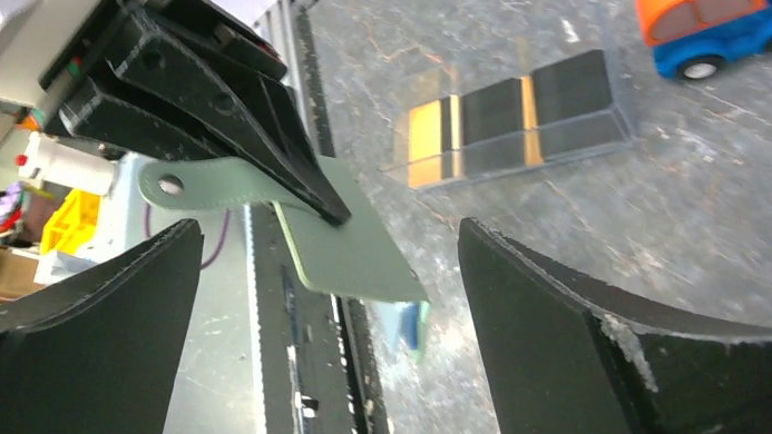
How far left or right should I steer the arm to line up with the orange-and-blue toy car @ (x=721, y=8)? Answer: right: 9.5 inches
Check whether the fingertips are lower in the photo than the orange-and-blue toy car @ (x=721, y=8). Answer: yes
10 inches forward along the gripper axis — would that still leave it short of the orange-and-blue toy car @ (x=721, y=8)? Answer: no
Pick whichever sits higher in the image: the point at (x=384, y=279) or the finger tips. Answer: the finger tips
